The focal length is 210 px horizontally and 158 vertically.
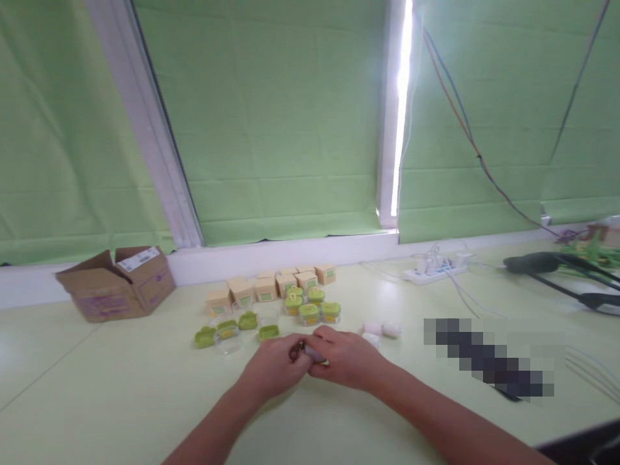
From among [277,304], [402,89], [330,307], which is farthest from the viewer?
[402,89]

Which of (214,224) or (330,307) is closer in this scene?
(330,307)

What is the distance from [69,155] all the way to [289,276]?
2.852ft

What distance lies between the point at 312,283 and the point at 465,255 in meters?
0.512

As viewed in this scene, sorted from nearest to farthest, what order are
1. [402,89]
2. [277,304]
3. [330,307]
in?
[330,307], [277,304], [402,89]

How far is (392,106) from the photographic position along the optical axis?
73.7 cm

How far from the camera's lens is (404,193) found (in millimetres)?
790

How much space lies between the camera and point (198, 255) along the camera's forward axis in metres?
0.748

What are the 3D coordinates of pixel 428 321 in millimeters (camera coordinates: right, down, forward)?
(244, 242, 429)

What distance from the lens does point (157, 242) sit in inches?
30.03

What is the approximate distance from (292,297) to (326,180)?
0.584 meters

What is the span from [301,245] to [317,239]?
69 millimetres

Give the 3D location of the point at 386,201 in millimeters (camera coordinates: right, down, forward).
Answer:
(314, -170, 867)

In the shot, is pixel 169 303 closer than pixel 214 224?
Yes

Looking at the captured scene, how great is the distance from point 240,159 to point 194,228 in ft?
1.187

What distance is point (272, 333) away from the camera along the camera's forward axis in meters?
0.437

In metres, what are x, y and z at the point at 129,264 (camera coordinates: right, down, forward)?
(-0.473, 0.109, 0.546)

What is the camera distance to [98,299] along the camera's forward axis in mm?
517

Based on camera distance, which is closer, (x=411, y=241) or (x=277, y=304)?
(x=277, y=304)

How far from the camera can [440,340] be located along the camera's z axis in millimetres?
419

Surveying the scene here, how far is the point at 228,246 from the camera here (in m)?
0.773

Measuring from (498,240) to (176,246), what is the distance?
124.2 centimetres

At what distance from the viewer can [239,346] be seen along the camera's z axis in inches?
16.24
